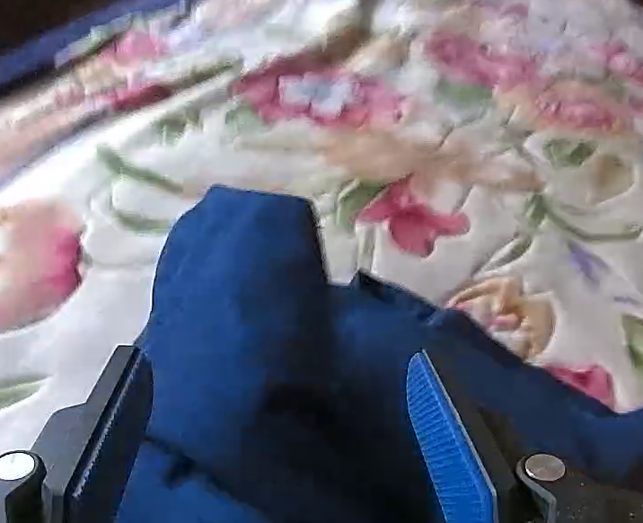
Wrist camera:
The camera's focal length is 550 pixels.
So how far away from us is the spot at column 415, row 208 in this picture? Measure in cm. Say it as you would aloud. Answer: Forty-two centimetres.
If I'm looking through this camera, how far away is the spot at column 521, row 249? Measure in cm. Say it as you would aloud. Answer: Thirty-nine centimetres.
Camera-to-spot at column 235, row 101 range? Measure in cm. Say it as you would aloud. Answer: Fifty-four centimetres.
